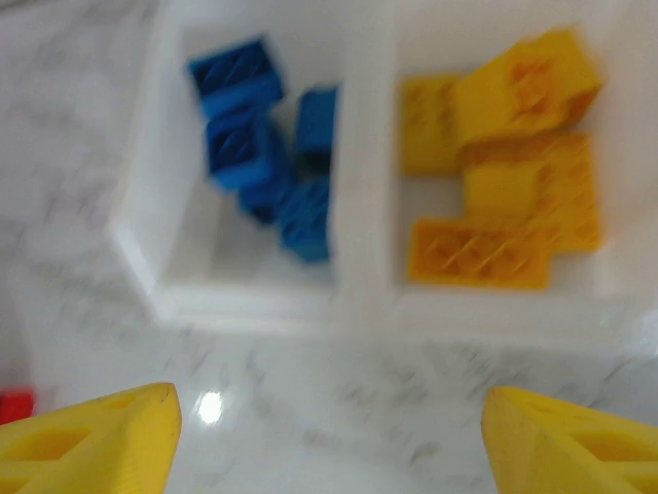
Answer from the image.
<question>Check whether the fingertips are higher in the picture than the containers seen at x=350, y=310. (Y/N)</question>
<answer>N</answer>
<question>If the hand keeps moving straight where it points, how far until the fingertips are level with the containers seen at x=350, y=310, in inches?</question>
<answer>approx. 3 in</answer>
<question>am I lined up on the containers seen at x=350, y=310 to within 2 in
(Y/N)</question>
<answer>Y</answer>
